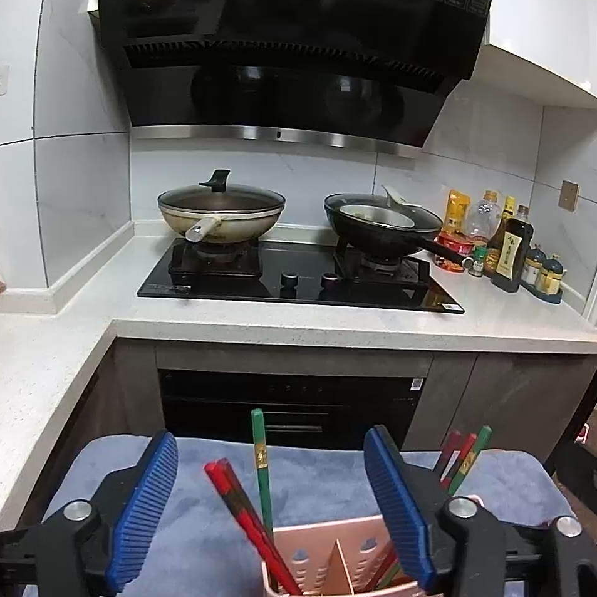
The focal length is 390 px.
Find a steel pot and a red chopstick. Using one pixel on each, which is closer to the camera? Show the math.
Steel pot: pixel (220, 212), depth ≈ 81.8 cm
Red chopstick: pixel (252, 526), depth ≈ 22.3 cm
Depths: 22.3 < 81.8
Closer: red chopstick
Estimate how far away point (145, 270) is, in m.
0.941
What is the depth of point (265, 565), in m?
0.232
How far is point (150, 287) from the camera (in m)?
0.835
